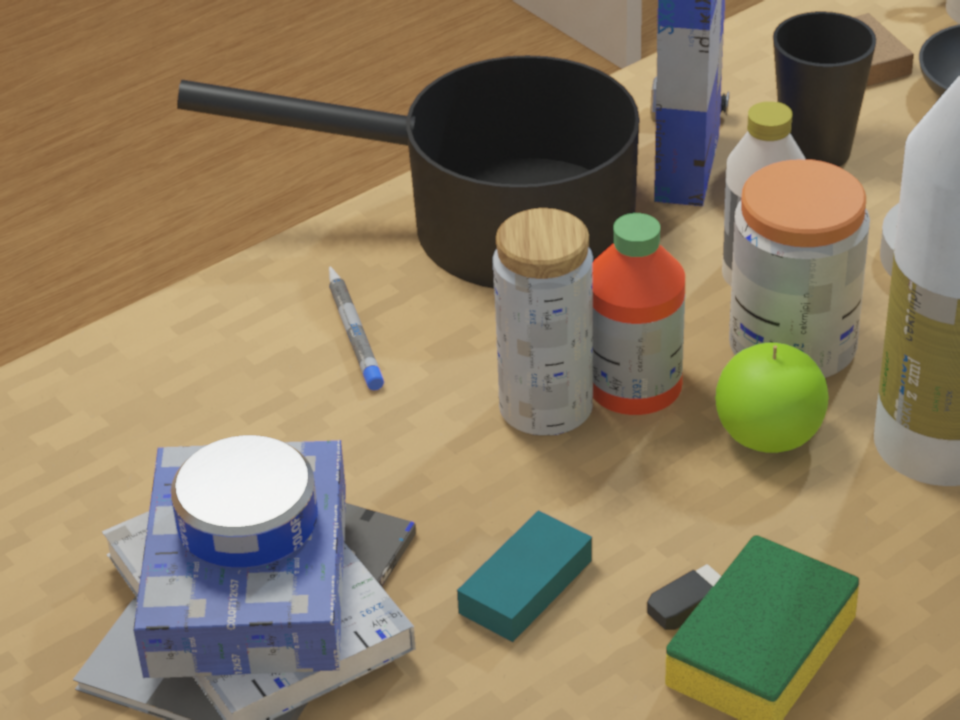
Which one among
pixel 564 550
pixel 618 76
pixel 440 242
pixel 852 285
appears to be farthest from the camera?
pixel 618 76

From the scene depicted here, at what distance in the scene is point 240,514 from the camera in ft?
4.164

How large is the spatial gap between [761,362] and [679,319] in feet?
0.216

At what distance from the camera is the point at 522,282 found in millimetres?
1387

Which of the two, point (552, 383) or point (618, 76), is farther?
point (618, 76)

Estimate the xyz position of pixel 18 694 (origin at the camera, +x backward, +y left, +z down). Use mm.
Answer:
(-1314, 277, 201)

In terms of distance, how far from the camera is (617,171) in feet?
5.118

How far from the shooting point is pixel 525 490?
4.701ft

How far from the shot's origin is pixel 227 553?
4.172ft

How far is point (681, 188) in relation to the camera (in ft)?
5.430

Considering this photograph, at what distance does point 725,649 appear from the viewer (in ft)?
4.187

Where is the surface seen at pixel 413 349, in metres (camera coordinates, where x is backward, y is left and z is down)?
(-1.546, 0.047, -0.007)

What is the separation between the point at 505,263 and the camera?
4.557ft

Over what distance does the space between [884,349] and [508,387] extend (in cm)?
24.6

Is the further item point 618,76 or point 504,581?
point 618,76

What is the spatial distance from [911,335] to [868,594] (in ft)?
0.534

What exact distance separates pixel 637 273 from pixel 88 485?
388 mm
